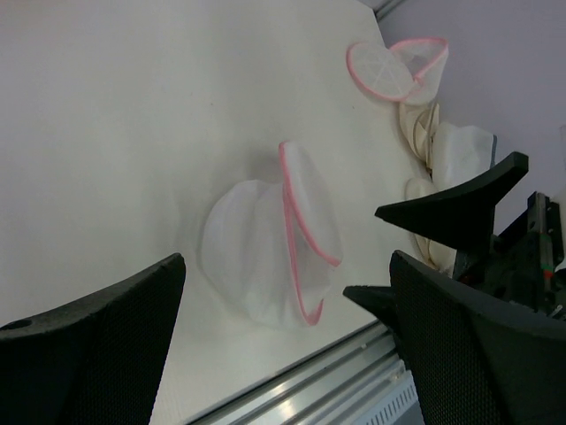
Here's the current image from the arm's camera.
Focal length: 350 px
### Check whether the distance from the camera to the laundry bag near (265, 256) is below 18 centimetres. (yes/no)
no

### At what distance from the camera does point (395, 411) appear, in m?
0.511 metres

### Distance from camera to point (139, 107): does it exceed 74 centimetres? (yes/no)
no

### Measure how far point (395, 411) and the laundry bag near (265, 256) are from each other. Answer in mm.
348 millimetres

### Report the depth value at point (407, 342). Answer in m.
0.125 metres

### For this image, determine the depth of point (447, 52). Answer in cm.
77.1 centimetres

